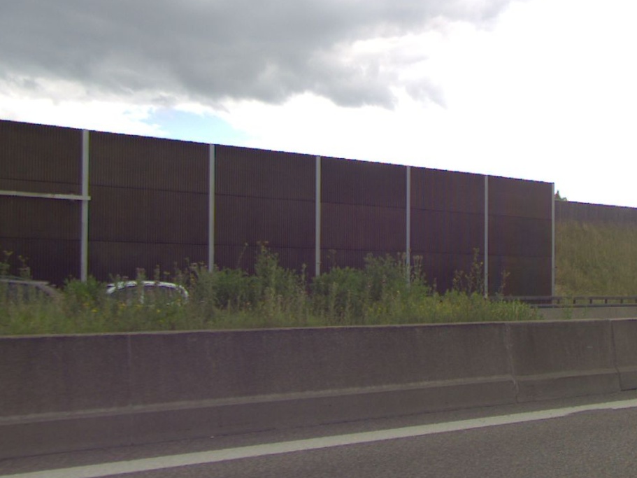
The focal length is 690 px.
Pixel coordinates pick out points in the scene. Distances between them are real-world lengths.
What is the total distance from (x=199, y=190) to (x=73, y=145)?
16.7 ft

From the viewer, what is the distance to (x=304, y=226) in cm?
3054

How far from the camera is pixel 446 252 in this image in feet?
113

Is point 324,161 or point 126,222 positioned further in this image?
point 324,161

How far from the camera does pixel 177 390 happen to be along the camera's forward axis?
6.05 m

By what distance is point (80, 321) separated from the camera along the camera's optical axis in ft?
20.8

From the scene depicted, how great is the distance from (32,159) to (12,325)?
20424 millimetres

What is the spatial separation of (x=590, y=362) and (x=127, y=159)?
21501 mm

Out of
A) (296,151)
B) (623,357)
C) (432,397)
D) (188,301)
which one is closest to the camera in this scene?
(432,397)

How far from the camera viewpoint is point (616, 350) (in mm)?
9065

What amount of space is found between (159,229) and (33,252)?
15.3 ft

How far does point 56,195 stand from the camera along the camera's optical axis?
83.4 ft

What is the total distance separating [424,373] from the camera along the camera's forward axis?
7460mm

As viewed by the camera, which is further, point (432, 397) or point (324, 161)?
point (324, 161)

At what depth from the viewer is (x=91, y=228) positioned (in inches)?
1025

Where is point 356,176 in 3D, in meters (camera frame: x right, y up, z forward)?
(1.76, 2.77, 31.97)

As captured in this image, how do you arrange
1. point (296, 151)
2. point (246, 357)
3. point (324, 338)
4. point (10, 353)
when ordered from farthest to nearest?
point (296, 151) → point (324, 338) → point (246, 357) → point (10, 353)

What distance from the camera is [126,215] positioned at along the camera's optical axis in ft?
87.5

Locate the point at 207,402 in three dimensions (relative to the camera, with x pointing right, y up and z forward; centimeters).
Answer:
(-100, -141, 616)

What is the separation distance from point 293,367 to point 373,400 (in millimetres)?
928

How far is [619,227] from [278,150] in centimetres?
3790

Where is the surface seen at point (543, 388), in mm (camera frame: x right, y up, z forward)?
(2732, -1737, 8249)

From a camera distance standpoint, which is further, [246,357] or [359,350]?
[359,350]
